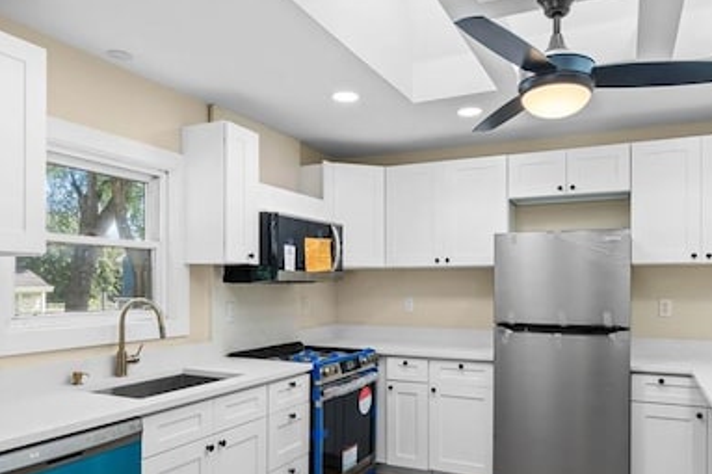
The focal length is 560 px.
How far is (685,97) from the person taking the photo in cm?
318

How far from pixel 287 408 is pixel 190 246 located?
104 cm

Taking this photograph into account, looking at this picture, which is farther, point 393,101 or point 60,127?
point 393,101

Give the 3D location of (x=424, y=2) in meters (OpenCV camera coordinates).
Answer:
(0.37, -1.21, 3.05)

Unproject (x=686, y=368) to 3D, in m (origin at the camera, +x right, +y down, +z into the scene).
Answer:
(1.89, 0.75, 3.02)

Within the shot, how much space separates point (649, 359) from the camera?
340 cm

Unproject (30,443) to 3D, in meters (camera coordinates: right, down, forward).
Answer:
(-0.99, 0.64, 1.70)

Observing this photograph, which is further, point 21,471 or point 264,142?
point 264,142

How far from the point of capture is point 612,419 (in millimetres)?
3059

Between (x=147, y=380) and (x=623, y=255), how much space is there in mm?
2653

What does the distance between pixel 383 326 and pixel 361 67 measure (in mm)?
2301

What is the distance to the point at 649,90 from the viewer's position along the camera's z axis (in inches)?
120

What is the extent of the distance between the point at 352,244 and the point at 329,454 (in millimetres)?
1554

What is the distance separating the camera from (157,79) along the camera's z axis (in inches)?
119

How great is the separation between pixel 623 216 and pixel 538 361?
1.26 m

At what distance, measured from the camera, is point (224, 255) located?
3053 mm

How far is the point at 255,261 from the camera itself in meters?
3.22

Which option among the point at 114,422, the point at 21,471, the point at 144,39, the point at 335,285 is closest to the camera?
the point at 21,471

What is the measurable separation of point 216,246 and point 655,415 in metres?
2.67

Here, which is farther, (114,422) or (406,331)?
(406,331)

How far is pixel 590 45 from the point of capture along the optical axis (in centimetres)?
289

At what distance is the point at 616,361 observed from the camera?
3082 millimetres

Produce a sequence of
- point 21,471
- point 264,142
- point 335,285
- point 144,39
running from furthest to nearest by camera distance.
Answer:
point 335,285 > point 264,142 > point 144,39 > point 21,471
